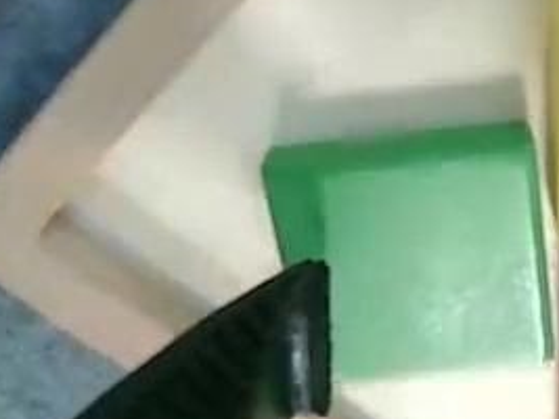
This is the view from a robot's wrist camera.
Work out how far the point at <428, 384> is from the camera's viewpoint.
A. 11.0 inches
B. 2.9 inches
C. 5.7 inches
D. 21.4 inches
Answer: C
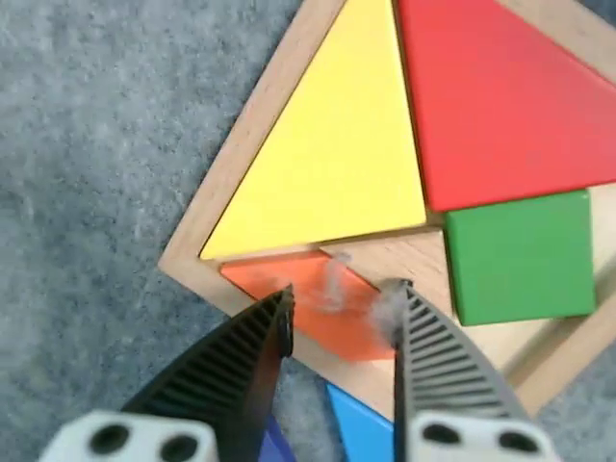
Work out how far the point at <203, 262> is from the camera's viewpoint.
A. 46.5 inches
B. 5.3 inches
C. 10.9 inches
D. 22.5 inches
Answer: B
